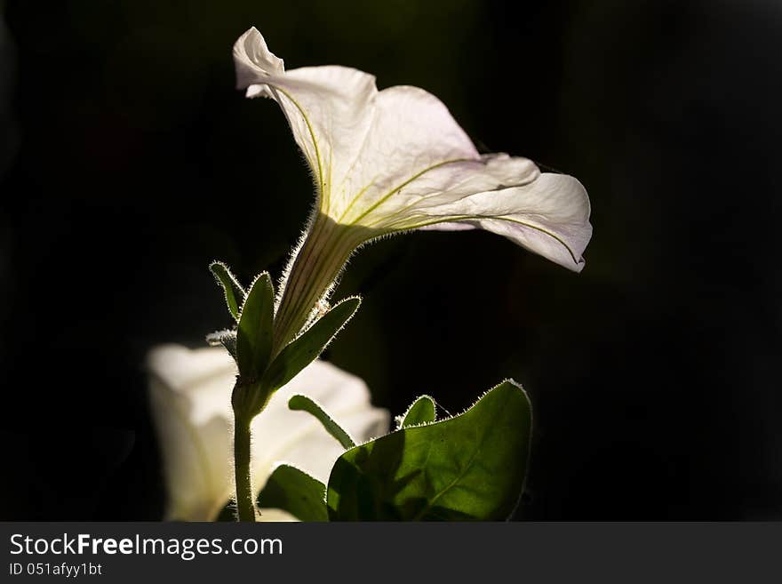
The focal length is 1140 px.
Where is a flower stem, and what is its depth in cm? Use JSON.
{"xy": [243, 468], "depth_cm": 18.2}
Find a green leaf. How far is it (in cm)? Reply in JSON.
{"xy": [439, 467], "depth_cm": 17.8}
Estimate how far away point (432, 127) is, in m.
0.170
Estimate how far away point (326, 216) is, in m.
0.199
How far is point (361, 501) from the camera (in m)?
0.182
